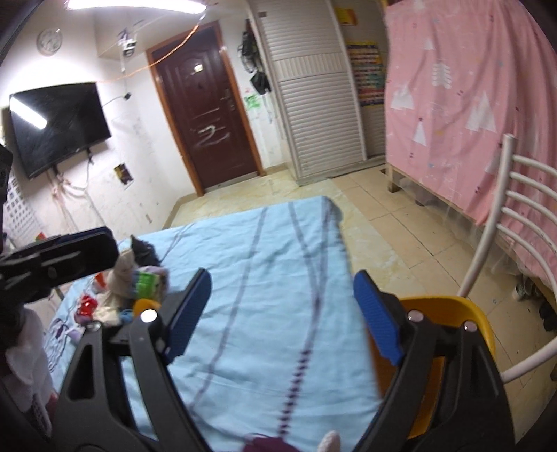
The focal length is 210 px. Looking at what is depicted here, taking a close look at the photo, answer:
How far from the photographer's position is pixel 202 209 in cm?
230.1

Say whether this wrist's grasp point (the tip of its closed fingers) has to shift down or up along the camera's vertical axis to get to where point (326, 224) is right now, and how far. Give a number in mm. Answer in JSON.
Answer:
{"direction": "up", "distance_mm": 30}

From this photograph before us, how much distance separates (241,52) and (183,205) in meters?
1.935

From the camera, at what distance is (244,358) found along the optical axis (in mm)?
157

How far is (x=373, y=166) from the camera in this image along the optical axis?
211.9 cm

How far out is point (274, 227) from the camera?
308 millimetres

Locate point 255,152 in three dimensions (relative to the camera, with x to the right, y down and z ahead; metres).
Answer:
(-0.316, -0.809, 2.486)

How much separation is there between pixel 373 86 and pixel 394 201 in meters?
1.226

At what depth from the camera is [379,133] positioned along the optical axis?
199.7 centimetres

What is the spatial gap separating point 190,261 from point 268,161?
2.442 metres

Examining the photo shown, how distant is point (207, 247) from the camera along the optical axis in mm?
313

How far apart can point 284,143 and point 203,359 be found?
83.57 inches

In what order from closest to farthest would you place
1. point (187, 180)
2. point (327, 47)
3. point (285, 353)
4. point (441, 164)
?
point (285, 353) → point (441, 164) → point (327, 47) → point (187, 180)

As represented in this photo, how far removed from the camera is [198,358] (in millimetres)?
161

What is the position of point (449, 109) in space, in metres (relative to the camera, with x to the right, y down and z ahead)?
(0.932, -0.613, 0.793)

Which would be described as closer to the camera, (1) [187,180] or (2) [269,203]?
(2) [269,203]

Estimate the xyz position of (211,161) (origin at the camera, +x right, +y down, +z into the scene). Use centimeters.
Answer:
(-87.8, -71.2, 249.6)

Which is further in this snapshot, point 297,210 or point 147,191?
point 147,191

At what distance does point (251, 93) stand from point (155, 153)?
1.373 m

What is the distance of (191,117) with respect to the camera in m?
2.179

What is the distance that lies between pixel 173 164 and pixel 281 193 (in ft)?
4.709

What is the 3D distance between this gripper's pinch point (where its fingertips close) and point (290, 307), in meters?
0.082

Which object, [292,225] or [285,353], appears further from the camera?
[292,225]

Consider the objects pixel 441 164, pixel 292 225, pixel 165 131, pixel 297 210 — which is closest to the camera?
pixel 292 225

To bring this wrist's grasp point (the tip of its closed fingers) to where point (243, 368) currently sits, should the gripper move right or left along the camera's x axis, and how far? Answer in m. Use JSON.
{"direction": "left", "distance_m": 0.034}

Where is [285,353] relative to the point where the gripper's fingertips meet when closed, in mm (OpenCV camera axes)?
(2, 76, 26)

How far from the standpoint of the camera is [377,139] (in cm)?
203.0
